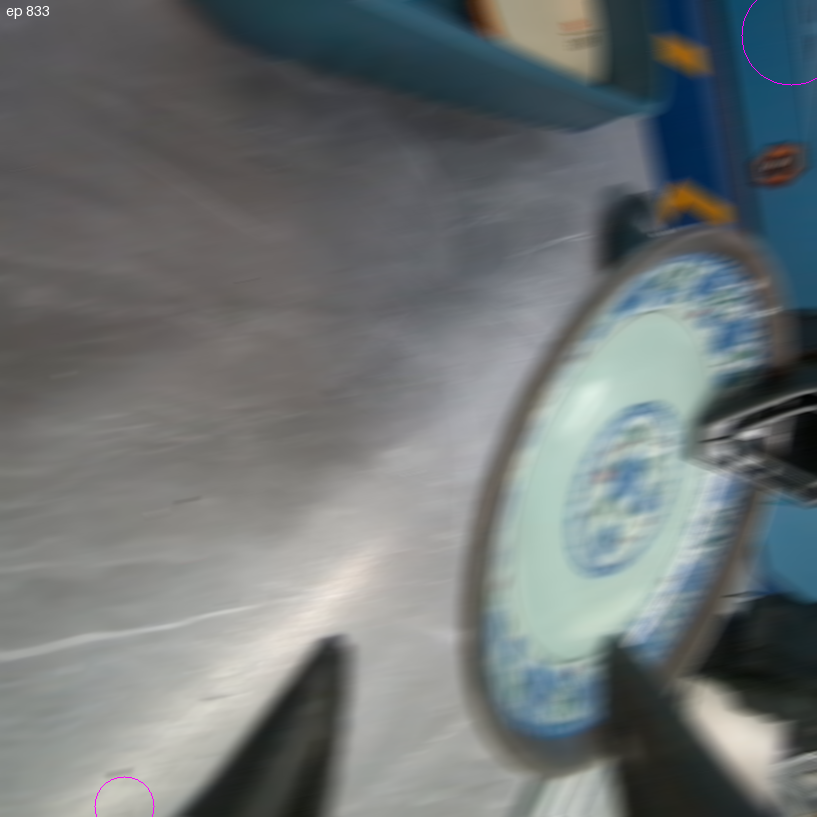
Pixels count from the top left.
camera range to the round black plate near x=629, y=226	43.4 cm
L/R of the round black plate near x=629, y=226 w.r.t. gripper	Right
